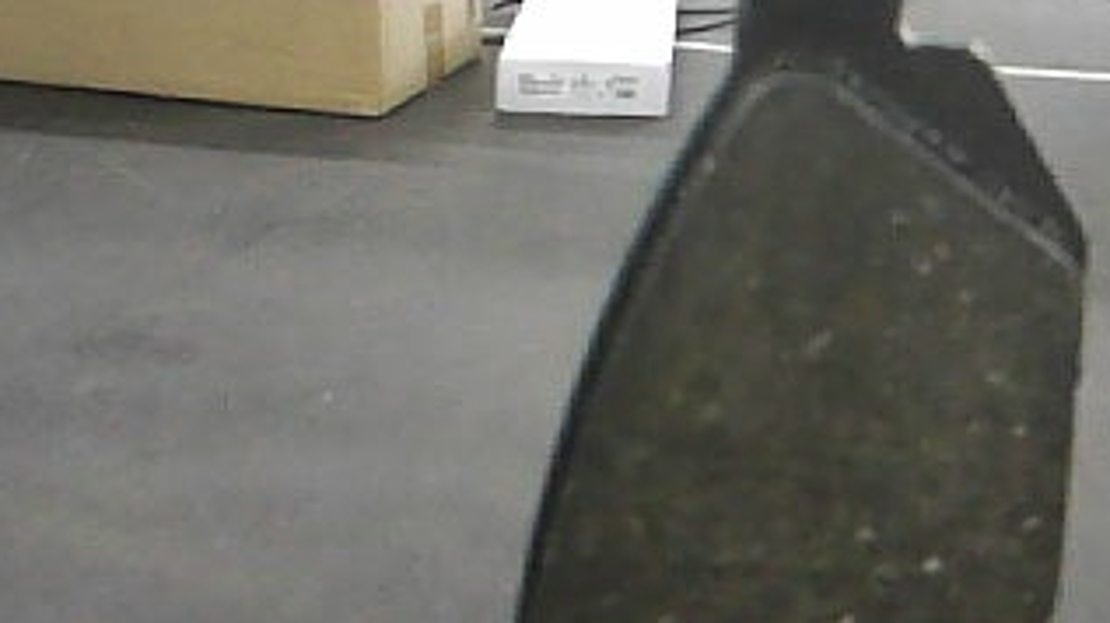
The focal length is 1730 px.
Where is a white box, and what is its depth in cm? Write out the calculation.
Position in the image: (583, 22)
Edges: (512, 23), (676, 32)
Apparent span = sqrt((676 - 512)^2 + (32 - 23)^2) = 164 px
True span: about 14.4 cm
Distance from the camera = focal length * true span / apparent span = 1730 * 14.4 / 164 = 151.9 cm
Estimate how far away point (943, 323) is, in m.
0.113
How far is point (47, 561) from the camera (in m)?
0.720
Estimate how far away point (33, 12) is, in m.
1.390
